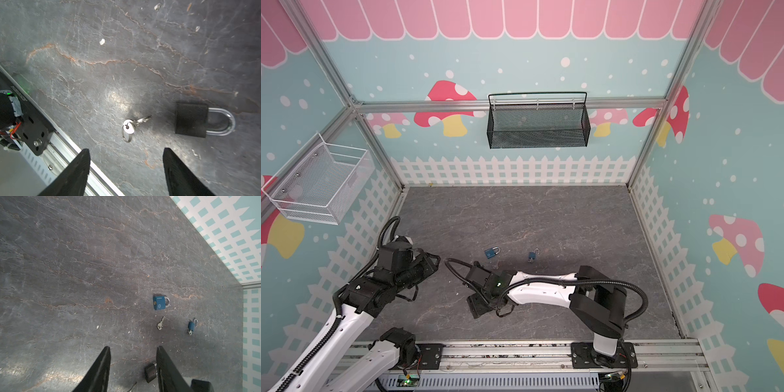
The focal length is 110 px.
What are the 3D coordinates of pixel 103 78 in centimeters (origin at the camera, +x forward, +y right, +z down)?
(14.7, -3.7, -2.5)

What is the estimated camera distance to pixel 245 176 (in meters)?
0.117

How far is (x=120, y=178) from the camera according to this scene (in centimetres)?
16.5

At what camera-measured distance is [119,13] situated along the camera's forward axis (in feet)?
0.417

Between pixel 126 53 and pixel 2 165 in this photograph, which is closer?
pixel 126 53

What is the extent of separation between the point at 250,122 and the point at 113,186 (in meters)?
0.186

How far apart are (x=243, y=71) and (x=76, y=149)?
0.769 ft

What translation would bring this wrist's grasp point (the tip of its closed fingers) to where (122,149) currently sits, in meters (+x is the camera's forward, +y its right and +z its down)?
(0.060, -0.008, 0.021)

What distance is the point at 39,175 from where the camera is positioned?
0.732ft

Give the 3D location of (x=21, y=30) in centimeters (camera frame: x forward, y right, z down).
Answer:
(18.1, -19.0, -11.1)

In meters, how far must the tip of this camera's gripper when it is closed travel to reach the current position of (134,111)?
0.056

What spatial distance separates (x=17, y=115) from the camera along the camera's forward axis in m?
0.191

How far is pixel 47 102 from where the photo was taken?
188 mm

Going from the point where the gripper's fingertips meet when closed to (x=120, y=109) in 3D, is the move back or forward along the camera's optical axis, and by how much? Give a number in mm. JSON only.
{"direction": "forward", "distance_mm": 51}

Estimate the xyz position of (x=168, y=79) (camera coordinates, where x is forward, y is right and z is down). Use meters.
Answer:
(0.123, 0.042, -0.020)

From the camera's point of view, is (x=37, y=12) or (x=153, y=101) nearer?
(x=153, y=101)

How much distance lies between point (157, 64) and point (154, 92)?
0.099ft

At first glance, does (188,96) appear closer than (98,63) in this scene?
Yes

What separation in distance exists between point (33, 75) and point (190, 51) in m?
0.247

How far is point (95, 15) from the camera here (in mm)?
137

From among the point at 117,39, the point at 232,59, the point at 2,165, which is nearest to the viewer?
the point at 232,59

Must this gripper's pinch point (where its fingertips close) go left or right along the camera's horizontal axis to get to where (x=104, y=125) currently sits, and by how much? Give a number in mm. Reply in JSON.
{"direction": "left", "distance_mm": 33}

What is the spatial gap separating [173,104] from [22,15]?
276 millimetres

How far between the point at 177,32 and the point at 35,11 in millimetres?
218

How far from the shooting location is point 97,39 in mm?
141

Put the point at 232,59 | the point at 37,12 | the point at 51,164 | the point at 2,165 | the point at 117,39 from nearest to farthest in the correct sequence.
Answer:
1. the point at 232,59
2. the point at 117,39
3. the point at 37,12
4. the point at 51,164
5. the point at 2,165

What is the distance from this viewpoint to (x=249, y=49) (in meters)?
0.099
